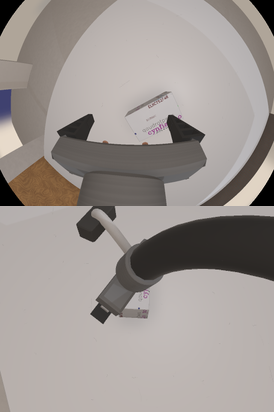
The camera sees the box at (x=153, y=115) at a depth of 17.4 cm.
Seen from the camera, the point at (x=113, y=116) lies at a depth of 23.0 cm.
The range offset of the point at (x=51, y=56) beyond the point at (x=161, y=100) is 85.0 cm.
